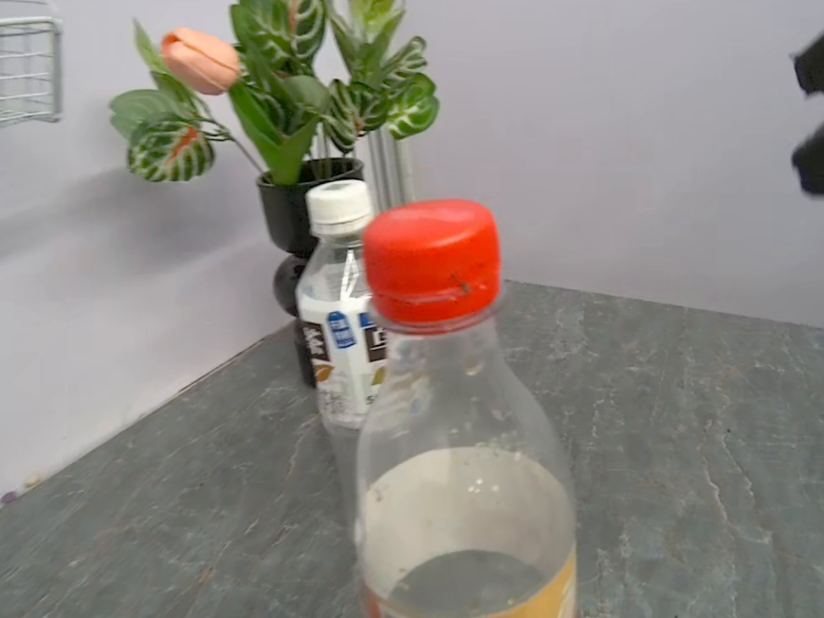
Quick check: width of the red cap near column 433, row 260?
2.8 cm
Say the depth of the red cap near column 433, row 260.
11.4 cm
